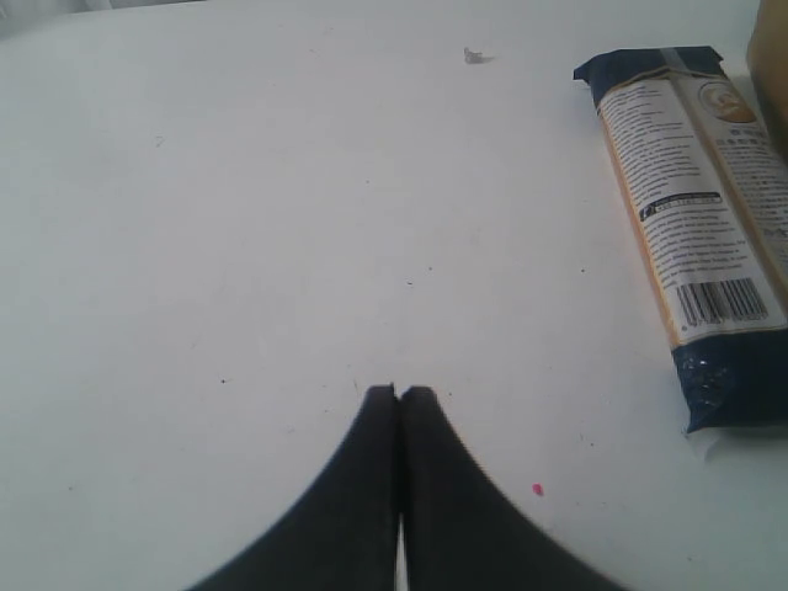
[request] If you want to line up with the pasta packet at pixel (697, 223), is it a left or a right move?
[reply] Right.
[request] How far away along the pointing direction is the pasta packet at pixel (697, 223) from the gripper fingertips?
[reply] 0.201 m.
